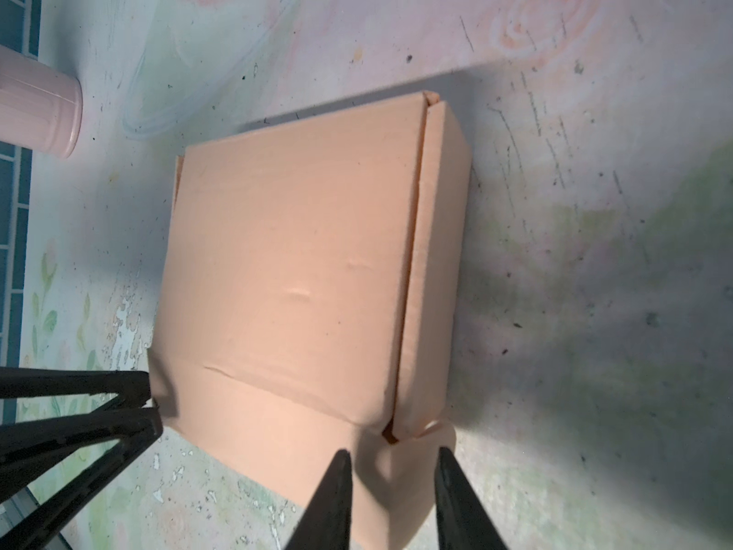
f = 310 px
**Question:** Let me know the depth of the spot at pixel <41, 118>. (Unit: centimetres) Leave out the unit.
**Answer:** 36.9

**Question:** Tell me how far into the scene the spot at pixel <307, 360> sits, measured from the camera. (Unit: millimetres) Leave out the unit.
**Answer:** 111

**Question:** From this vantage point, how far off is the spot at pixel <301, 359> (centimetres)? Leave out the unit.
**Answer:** 11.2

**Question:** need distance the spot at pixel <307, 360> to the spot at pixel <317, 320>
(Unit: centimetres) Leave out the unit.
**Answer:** 1.4

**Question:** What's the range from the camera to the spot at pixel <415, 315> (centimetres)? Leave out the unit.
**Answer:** 9.5

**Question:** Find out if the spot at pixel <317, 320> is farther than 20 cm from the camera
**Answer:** No

